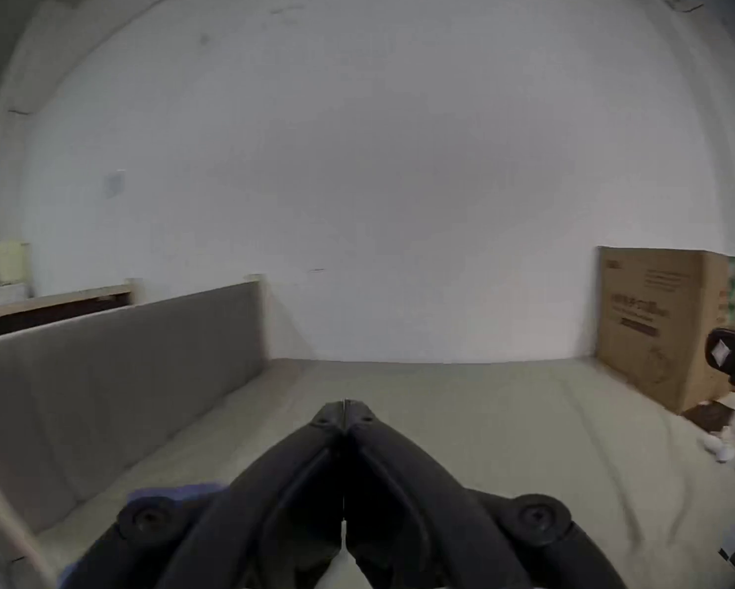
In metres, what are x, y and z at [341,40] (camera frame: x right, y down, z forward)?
(-0.090, -1.192, 0.961)

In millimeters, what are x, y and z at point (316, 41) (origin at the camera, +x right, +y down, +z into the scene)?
(-211, -1214, 970)

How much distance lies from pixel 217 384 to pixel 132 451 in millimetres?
378

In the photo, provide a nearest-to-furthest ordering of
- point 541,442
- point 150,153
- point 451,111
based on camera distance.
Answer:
point 541,442
point 451,111
point 150,153

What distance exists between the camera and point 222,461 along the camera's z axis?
512mm

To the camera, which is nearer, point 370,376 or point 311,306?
point 370,376

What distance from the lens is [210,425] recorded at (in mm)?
644

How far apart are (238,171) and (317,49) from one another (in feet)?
2.337

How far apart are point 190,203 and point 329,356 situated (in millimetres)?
1012

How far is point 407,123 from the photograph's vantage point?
1011mm

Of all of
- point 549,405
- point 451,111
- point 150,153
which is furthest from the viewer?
point 150,153

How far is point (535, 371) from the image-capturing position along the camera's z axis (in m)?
0.962

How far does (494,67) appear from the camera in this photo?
0.916 m

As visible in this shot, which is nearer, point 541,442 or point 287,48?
point 541,442

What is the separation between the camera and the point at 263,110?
3.455 ft

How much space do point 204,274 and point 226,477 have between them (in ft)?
3.338

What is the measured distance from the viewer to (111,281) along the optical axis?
128.5 cm

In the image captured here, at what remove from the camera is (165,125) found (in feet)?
3.621

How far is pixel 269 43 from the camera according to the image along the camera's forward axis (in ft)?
3.239

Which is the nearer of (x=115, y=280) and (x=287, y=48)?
(x=287, y=48)

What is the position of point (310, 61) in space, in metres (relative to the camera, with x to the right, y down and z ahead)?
(-0.238, -1.083, 0.994)

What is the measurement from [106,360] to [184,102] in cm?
144.4

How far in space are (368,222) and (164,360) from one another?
861 millimetres
